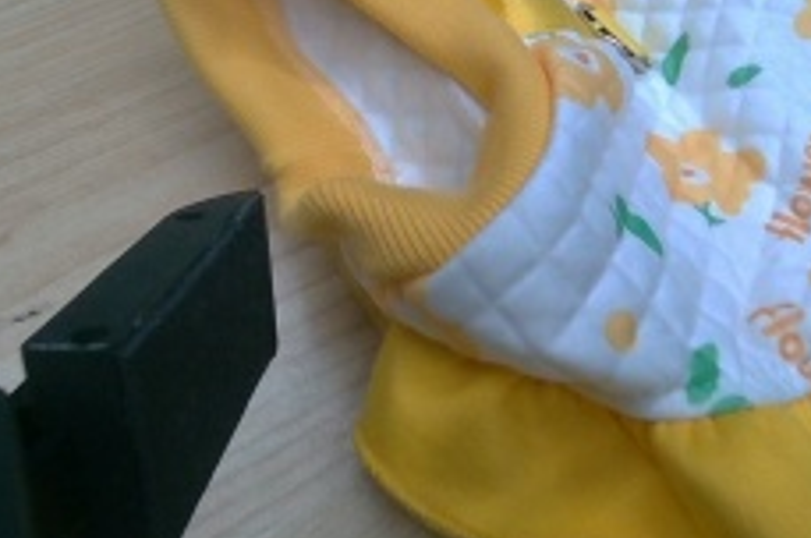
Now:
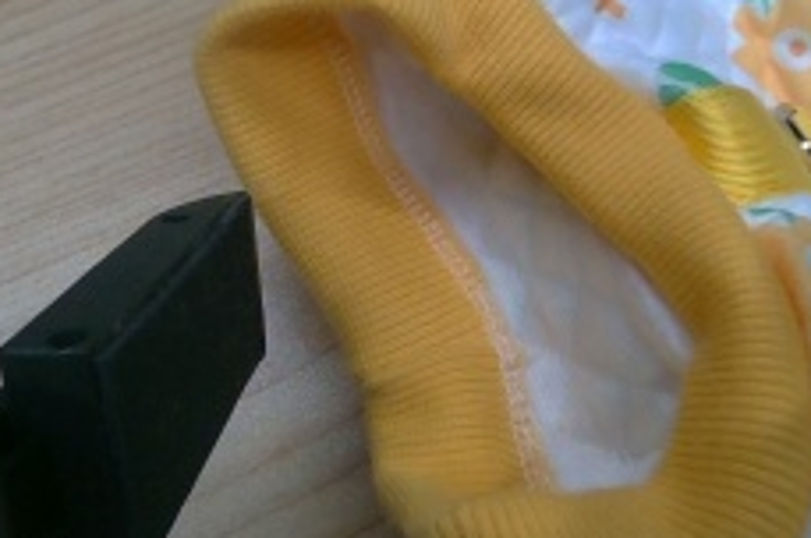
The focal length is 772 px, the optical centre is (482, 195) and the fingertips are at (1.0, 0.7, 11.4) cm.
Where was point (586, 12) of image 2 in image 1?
out of view
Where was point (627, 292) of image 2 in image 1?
[453, 100]
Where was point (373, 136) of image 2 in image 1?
[280, 34]
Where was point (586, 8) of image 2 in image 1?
out of view
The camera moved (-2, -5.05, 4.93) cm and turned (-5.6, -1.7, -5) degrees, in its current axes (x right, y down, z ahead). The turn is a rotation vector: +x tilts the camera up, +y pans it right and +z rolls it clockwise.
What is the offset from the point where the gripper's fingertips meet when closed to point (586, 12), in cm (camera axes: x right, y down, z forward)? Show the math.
In image 1: out of view, so can't triangulate
Estimated depth ≈ 12.4 cm
Right of the camera = (x - centre x) * depth / focal length = (586 - 482) * 12.4 / 772 = 1.7 cm
Down from the camera = (y - centre y) * depth / focal length = (12 - 195) * 12.4 / 772 = -2.9 cm
Offset = (right, down, depth) - fingertips = (1.7, -2.9, 12.4) - (1.0, 0.7, 11.4) = (0.7, -3.6, 1.0) cm
If I closed now, would that point be between the fingertips? no
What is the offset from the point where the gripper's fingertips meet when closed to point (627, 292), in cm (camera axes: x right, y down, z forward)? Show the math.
In image 1: (453, 100)
Lens distortion: small
Corrected for the turn = (453, 100) rotated by (5.6, 1.7, 5) degrees = (487, 21)
Disparity in y = 21 - 292 = -271 px
Pixels from centre = 21 - 195 = -174 px
Depth = (focal length * move down - pixels from centre * move ahead) / disparity = (772 * (-5.05) - (-174) * 4.93) / (-271) = (-3898.6 - (-857.82)) / (-271) = -3040.78 / (-271) = 11.2 cm
Right of the camera = (x - centre x) * depth / focal length = (627 - 482) * 11.2 / 772 = 2.1 cm
Down from the camera = (y - centre y) * depth / focal length = (292 - 195) * 11.2 / 772 = 1.4 cm
Offset = (right, down, depth) - fingertips = (2.1, 1.4, 11.2) - (1.0, 0.7, 11.4) = (1.1, 0.7, -0.2) cm
If I closed now, would that point be between the fingertips? yes
